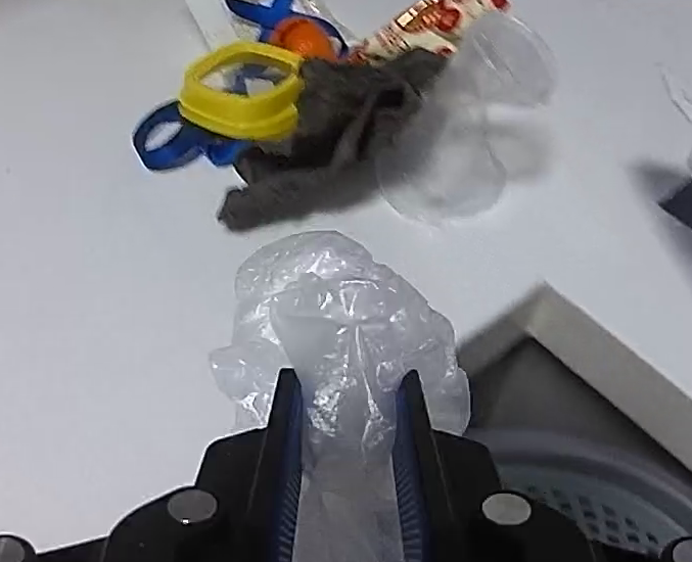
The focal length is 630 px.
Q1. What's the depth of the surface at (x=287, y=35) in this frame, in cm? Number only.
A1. 35.2

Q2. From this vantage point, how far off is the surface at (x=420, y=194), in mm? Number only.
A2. 304

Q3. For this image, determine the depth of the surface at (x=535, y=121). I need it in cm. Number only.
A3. 35.6

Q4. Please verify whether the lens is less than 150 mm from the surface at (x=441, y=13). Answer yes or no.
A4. No.

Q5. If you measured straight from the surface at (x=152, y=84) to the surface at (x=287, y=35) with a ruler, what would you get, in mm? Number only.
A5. 97

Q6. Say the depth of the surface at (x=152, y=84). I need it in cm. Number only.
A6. 37.9

